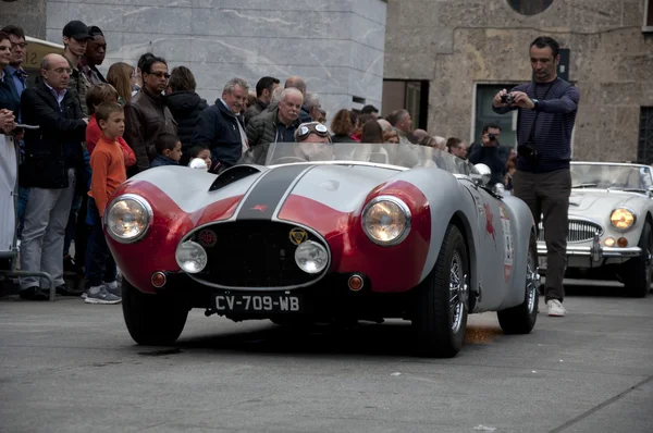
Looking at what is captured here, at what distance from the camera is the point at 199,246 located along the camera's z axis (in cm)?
727

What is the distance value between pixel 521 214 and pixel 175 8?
9578 millimetres

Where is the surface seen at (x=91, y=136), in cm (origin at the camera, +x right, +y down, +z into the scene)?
(-185, -63, 1118)

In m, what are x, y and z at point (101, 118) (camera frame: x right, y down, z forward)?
(-1.72, -0.75, 10.84)

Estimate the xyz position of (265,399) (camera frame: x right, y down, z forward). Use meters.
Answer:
(-0.25, 0.73, 5.68)

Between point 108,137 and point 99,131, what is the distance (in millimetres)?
341

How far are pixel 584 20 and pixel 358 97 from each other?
45.5 feet

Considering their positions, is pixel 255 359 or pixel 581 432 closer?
pixel 581 432

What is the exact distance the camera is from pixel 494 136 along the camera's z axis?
14.8 meters

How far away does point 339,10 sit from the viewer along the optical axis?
60.6 ft

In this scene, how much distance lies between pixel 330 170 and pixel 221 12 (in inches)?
431

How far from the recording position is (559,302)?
1149cm

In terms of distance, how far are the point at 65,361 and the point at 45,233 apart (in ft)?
15.4

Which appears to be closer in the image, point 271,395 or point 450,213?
point 271,395

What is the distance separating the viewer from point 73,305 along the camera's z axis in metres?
10.6

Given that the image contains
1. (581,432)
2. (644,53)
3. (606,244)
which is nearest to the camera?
(581,432)

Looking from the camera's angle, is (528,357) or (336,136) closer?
(528,357)

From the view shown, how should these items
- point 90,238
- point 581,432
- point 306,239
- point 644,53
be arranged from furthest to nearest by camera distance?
point 644,53 > point 90,238 > point 306,239 > point 581,432

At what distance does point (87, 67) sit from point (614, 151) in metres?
21.0

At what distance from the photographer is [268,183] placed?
7.50 m

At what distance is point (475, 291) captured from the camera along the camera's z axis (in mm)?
7949

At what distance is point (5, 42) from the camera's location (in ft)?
35.7

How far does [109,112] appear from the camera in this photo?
35.4ft
